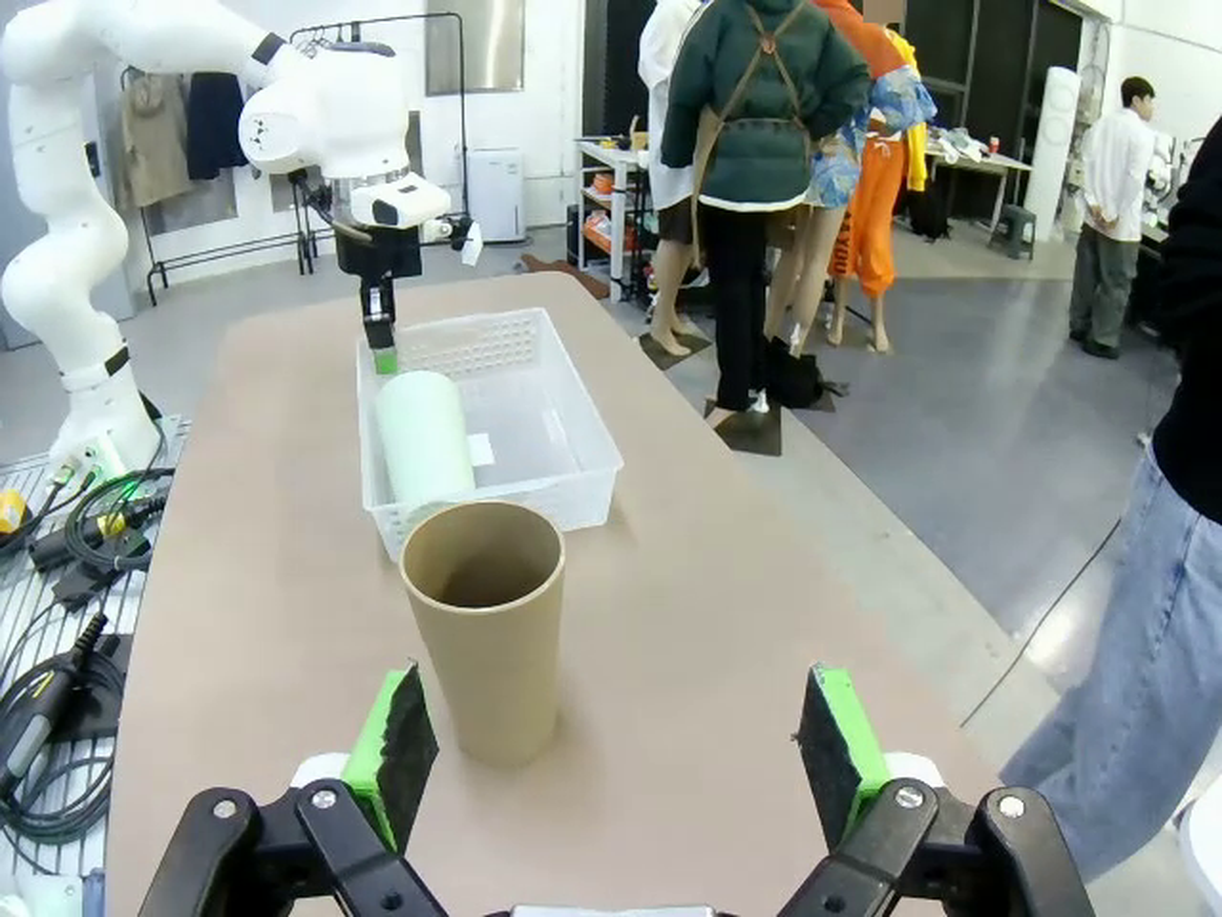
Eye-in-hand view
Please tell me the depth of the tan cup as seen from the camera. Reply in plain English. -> 0.337 m.
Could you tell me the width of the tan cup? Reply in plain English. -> 0.073 m or so.
